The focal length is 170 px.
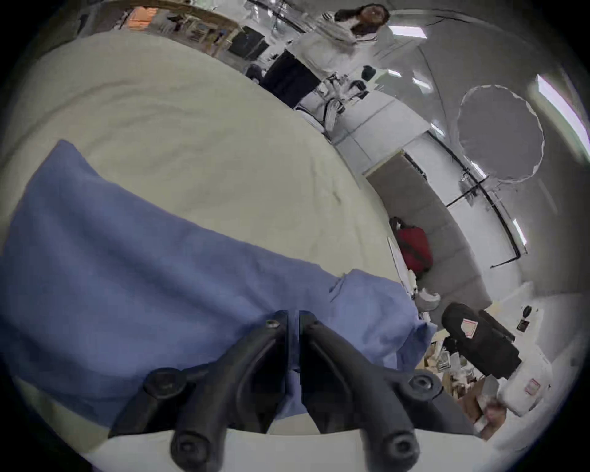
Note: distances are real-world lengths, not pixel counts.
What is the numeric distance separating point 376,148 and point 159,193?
3169mm

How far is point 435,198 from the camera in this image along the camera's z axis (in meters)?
0.79

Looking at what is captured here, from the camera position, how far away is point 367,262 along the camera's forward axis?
1.167 feet

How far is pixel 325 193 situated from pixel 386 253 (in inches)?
12.97

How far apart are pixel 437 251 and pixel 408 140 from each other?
2.34m

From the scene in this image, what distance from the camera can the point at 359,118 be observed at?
111.52 inches

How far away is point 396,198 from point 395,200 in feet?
0.06

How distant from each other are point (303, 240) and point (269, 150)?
18.2cm

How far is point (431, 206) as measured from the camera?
798 millimetres

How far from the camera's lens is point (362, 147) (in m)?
2.71

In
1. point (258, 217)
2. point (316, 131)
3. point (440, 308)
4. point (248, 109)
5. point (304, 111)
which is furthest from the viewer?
point (304, 111)

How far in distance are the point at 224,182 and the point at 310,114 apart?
265.4 cm

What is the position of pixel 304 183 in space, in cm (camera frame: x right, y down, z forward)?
(1.8, -9.9, 31.7)

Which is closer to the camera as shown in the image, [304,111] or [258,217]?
[258,217]

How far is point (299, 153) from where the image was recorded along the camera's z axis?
39.8 centimetres

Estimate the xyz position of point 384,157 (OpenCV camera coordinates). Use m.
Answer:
(1.432, -1.273, 2.376)

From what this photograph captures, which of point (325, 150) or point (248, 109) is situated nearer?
point (248, 109)

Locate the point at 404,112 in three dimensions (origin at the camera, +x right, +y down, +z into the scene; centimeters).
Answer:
(190.4, -215.4, 213.6)

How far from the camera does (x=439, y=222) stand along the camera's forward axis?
0.75 metres

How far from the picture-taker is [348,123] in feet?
9.91

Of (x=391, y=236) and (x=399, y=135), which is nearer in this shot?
(x=391, y=236)

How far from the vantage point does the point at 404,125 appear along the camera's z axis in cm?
215.6

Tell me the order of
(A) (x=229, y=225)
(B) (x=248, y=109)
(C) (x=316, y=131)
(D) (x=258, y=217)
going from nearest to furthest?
(A) (x=229, y=225) < (D) (x=258, y=217) < (B) (x=248, y=109) < (C) (x=316, y=131)
